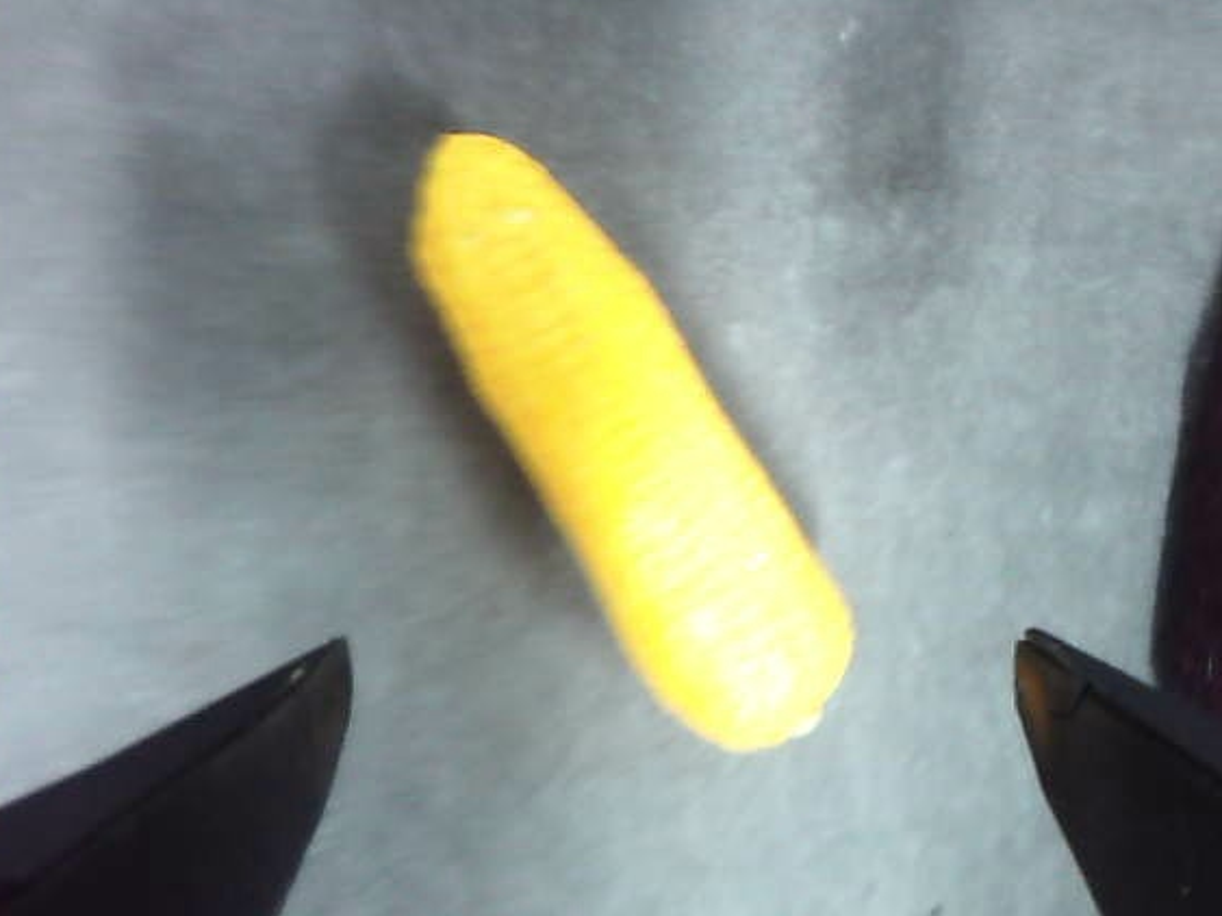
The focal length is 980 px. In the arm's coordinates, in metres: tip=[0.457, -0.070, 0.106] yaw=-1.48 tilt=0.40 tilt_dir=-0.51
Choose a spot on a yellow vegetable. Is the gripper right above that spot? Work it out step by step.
Yellow vegetable: pixel (726, 608)
Spot straight below the gripper: (606, 590)
Gap right in the image ~ 0.022 m
Gap up in the image ~ -0.002 m
Image right, in the arm's axes = (cos(yaw), sin(yaw)) = (cos(-1.48), sin(-1.48)) = (0.091, -0.996)
Image up, in the arm's axes = (-sin(yaw), cos(yaw)) = (0.996, 0.091)
Move = gap right * image right + gap up * image up = 0.022 * (0.091, -0.996) + (-0.002) * (0.996, 0.091) = (0.000, -0.022) m
Goal = tip + move = (0.457, -0.070) + (0.000, -0.022) = (0.457, -0.092) m
Distance to move = sqrt(0.000**2 + (-0.022)**2) = 0.022 m
Lined up (within 0.02 m)? 0.022 >= 0.02, so no
